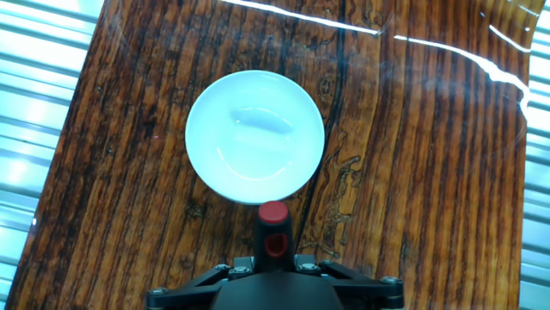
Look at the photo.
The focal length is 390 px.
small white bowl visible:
Yes.
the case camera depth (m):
Not in this picture.
